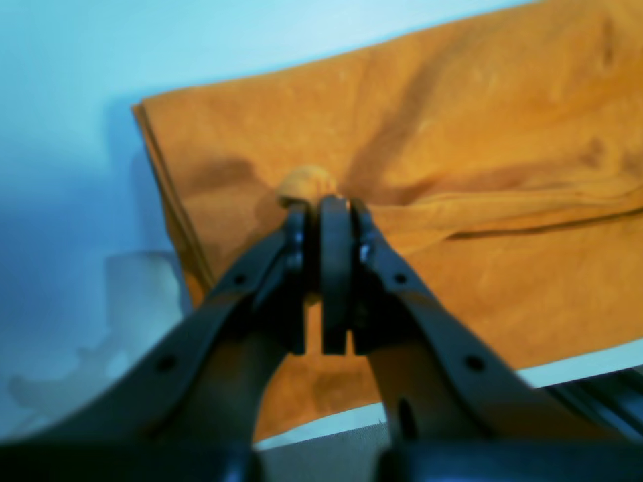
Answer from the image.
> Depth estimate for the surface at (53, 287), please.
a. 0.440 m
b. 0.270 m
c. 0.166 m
c
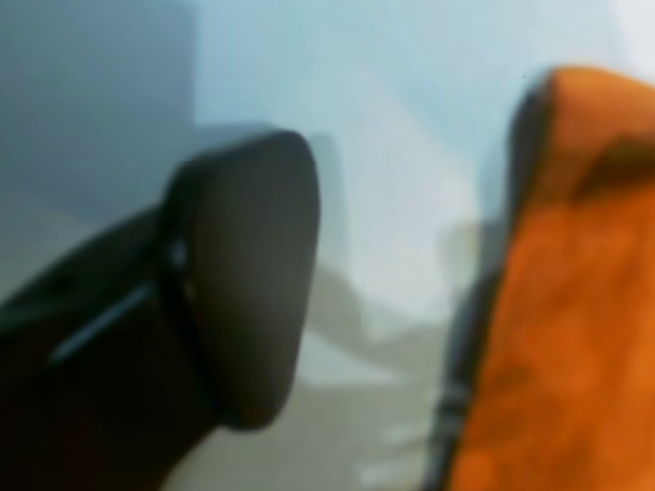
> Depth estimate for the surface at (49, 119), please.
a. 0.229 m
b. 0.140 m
b
